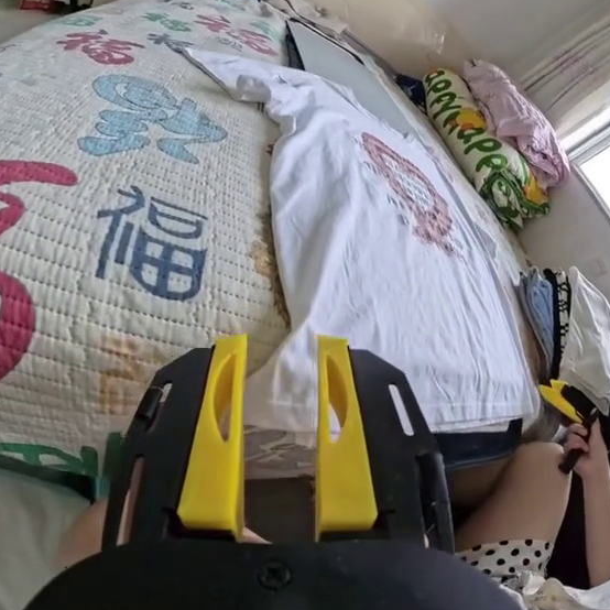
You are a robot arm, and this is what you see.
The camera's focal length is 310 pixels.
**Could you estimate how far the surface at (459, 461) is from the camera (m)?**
Approximately 0.450 m.

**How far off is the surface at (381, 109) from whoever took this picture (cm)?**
Maybe 107.2 cm.

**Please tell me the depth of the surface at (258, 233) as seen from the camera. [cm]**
Roughly 36.0 cm from the viewpoint.

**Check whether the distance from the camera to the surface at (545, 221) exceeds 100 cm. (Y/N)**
Y.

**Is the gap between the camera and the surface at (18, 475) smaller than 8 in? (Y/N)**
N.

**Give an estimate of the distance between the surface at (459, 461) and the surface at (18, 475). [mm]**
It comes to 733 mm.

